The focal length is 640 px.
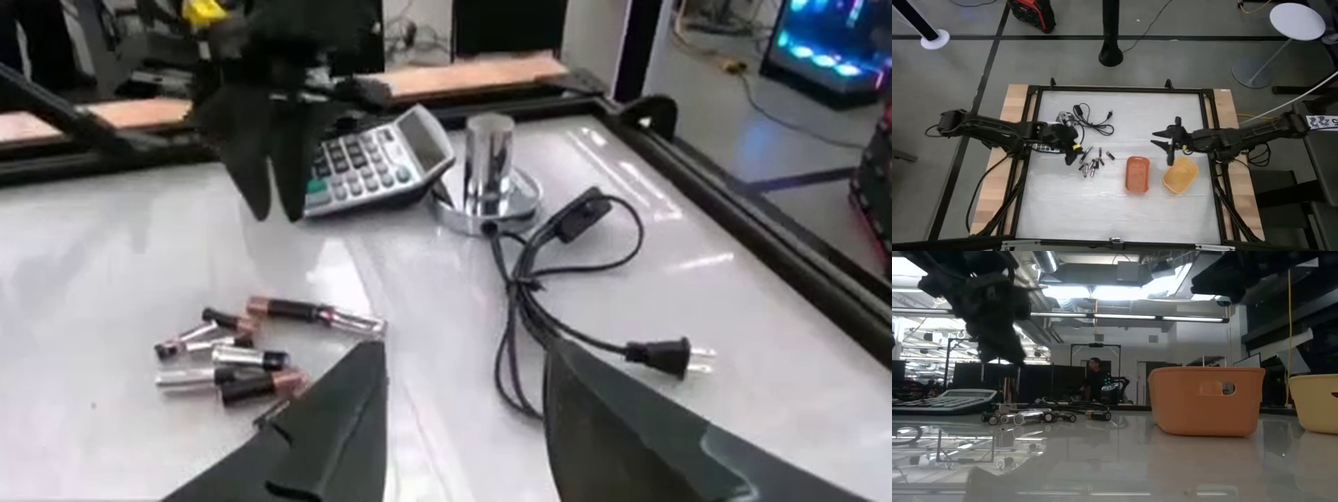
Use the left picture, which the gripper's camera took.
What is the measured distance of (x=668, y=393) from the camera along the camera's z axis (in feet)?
1.305

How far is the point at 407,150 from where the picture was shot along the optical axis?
59.1 cm

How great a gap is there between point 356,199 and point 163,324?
0.184 m

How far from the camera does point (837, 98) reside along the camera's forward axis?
9.536 feet

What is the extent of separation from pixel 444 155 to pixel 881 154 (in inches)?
79.31

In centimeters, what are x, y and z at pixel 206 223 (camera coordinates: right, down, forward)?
(-20.3, -2.4, 54.0)

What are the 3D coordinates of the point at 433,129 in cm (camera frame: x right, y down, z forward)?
(-1.2, -10.8, 58.4)

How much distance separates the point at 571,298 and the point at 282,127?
23.2cm

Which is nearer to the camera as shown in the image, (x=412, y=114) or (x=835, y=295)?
(x=835, y=295)

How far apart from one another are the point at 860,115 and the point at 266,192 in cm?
313.8

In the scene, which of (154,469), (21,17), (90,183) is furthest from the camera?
(21,17)

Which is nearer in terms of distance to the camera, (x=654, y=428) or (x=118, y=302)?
(x=654, y=428)

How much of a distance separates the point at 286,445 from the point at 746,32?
4.139 m

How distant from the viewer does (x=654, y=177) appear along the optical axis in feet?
2.014

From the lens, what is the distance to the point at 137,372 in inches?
15.75

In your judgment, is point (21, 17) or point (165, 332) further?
point (21, 17)

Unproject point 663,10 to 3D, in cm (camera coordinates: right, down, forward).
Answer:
(83.2, -92.3, 255.1)

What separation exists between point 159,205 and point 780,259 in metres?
0.513

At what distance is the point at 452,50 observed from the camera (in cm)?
315.3

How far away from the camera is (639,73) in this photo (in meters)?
2.703

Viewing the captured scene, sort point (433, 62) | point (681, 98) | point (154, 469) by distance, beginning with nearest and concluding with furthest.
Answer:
point (154, 469) → point (681, 98) → point (433, 62)

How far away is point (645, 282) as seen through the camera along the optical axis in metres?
0.485

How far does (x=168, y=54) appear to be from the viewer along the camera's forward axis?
13.71 inches
